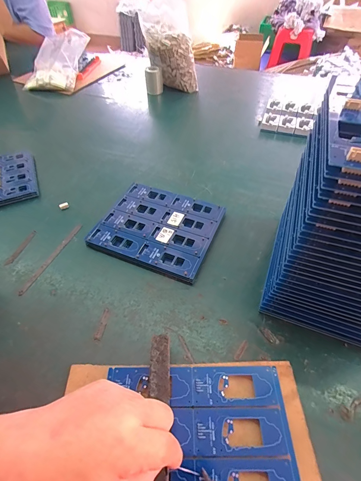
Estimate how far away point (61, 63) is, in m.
0.84
